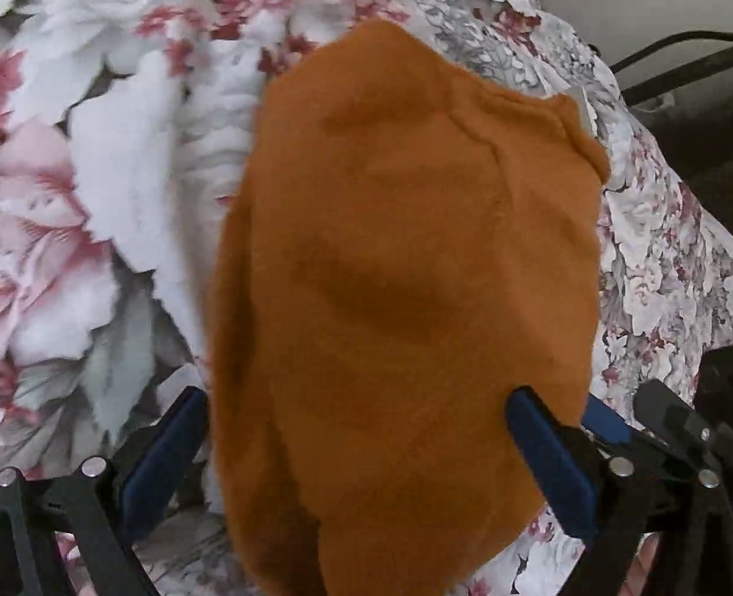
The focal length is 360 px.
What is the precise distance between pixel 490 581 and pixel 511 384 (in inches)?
5.87

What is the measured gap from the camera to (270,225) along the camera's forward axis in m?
0.094

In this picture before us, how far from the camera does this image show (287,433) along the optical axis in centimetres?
9.7

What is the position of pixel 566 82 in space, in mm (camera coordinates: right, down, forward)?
(148, -157, 204)

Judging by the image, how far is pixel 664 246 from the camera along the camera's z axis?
0.961 ft

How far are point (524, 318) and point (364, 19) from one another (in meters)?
0.146

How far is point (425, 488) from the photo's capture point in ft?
0.328

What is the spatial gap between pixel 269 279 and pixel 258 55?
0.078 metres

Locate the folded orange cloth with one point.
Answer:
(405,280)

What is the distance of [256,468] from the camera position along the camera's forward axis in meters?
0.095

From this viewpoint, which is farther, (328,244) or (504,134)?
(504,134)

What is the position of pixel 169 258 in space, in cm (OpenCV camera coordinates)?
(-5.5, -1.1, 9.1)

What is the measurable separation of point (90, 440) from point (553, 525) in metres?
0.263

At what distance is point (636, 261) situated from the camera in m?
0.274

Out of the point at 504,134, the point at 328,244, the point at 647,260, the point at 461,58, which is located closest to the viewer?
the point at 328,244

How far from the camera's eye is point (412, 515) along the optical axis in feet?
0.322

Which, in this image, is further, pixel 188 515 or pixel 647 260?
pixel 647 260

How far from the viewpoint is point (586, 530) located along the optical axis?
0.056 metres
